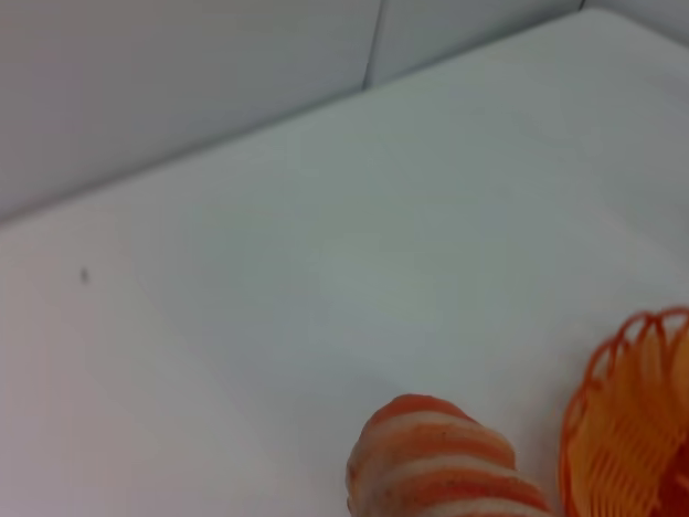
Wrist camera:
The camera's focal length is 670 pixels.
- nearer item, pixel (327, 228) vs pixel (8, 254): pixel (8, 254)
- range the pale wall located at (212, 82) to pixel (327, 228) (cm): 11
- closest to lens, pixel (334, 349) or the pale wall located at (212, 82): pixel (334, 349)
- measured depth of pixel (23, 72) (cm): 32
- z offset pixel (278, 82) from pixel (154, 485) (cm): 18
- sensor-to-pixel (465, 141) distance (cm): 52
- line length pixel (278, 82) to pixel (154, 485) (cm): 28
